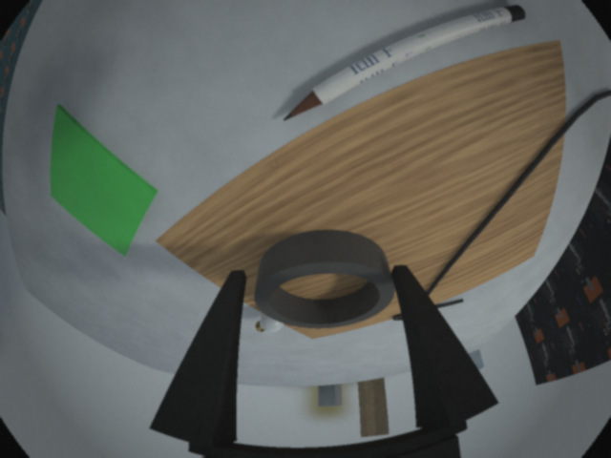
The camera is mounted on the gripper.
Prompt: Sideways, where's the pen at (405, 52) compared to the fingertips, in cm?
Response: Maybe 2.8 centimeters to the right.

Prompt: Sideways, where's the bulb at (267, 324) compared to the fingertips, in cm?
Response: Maybe 4.3 centimeters to the left.

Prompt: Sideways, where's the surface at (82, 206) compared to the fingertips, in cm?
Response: Maybe 18.2 centimeters to the left.

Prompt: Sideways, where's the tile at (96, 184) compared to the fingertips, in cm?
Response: Maybe 14.6 centimeters to the left.

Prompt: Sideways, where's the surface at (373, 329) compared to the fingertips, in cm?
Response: Maybe 7.8 centimeters to the right.

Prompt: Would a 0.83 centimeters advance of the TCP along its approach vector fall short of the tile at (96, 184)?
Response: yes

